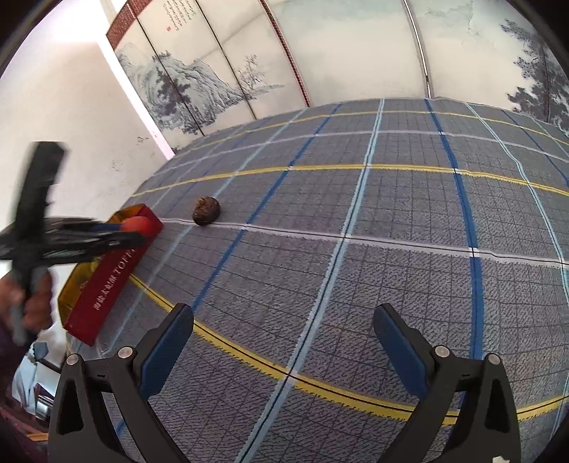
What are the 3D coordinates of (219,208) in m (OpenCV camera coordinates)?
(-0.079, -0.042, 0.264)

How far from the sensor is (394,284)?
5.01 inches

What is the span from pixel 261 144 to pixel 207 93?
1122 mm

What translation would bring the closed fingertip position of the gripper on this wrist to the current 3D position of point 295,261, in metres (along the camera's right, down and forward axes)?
(0.008, -0.021, 0.042)

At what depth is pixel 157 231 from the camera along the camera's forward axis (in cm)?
30.6

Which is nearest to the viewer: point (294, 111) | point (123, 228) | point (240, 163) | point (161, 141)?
point (123, 228)

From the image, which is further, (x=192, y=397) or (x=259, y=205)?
(x=259, y=205)

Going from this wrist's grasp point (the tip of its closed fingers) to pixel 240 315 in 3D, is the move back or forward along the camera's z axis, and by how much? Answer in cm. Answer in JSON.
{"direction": "forward", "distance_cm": 2.5}

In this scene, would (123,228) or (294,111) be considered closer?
(123,228)

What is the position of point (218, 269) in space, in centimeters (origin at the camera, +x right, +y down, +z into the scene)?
(-6.0, 2.5, 19.7)

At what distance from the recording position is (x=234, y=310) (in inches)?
6.28

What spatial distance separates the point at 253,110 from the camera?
1.09m

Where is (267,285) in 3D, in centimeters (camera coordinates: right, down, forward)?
(-1.2, 3.3, 16.6)

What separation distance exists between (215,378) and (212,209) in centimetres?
18.7

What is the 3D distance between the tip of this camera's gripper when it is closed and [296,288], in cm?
2.7

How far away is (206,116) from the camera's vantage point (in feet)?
4.13

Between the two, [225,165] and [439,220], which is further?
[225,165]

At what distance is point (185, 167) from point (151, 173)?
1.51 m

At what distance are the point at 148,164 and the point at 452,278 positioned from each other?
2.11m

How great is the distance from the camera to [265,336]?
13.7cm

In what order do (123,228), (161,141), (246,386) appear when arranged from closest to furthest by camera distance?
1. (246,386)
2. (123,228)
3. (161,141)

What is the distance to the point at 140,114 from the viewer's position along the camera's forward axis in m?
1.38

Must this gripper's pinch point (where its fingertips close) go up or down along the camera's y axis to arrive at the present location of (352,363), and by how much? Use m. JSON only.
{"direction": "down", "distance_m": 0.031}

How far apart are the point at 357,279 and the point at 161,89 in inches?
70.90

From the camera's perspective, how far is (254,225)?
222 millimetres

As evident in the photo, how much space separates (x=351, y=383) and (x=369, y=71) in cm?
87.4

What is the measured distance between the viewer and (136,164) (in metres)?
1.50
